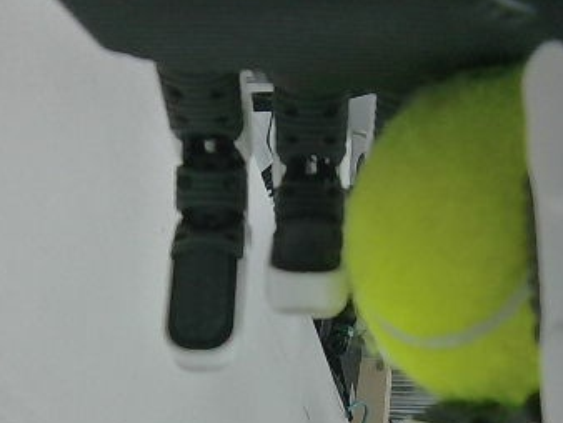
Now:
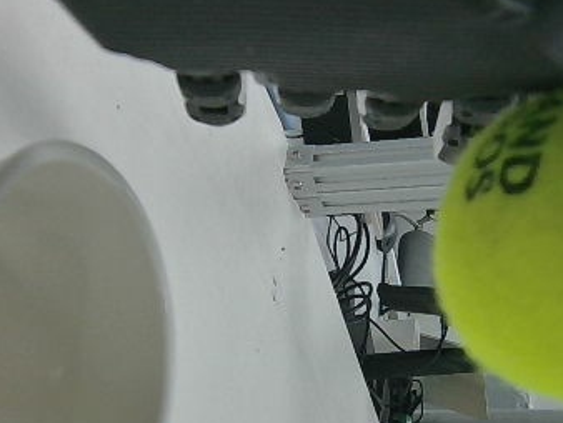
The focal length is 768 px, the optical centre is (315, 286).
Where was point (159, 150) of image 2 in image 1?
[9, 117]
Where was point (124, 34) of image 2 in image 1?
on the gripper
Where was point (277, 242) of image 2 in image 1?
hidden
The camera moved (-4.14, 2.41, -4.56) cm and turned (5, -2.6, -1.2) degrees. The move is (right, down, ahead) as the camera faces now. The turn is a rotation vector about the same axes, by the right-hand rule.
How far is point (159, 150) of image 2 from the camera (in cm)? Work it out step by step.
Same point in image 1: (9, 117)
Lens distortion: small
With the camera's turn undone = (9, 117) rotated by (-5, 2.6, 1.2) degrees = (56, 183)
Shift in x = 56 - 159 = -103 px
Pixels from centre = 56 - 315 = -259 px
Depth = (focal length * move right - pixels from centre * move ahead) / shift = (768 * (-4.14) - (-259) * (-4.56)) / (-103) = (-3179.52 - 1181.04) / (-103) = -4360.56 / (-103) = 42.3 cm
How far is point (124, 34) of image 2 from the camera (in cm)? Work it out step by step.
Same point in image 1: it moves with the camera, so can't triangulate
Depth: about 9.3 cm
